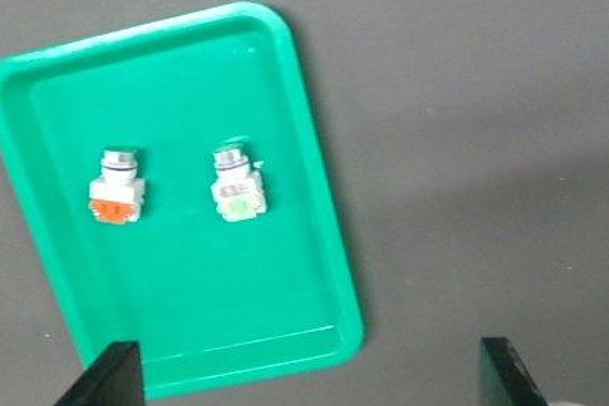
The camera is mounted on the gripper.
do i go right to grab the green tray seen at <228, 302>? No
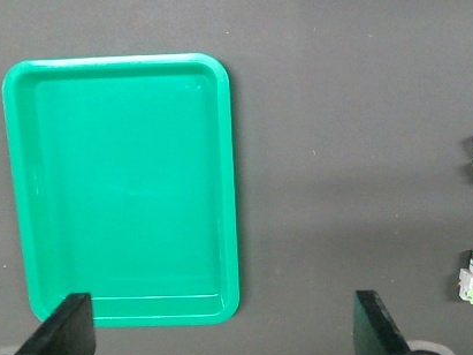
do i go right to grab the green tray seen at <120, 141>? No
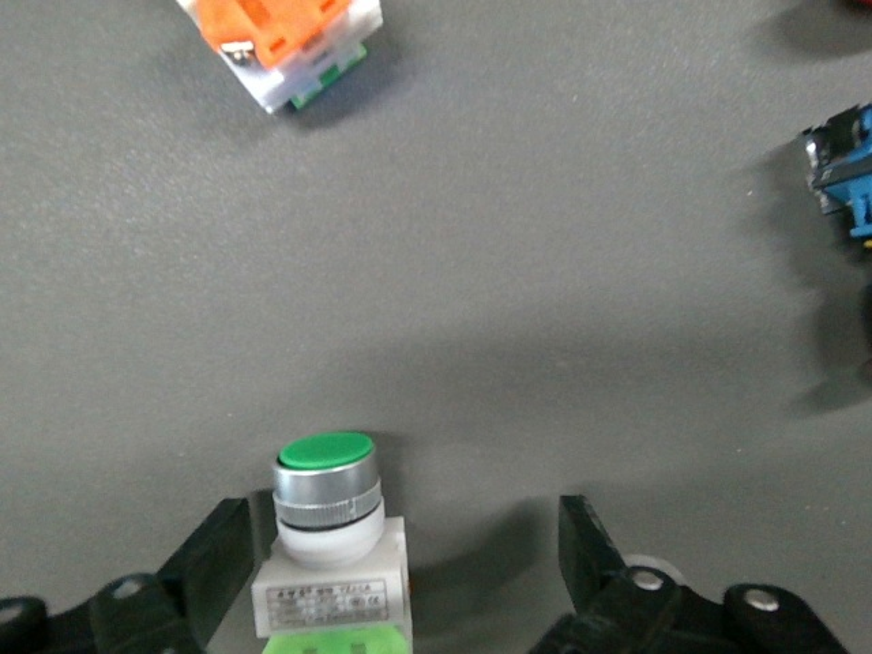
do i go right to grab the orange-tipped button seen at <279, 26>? No
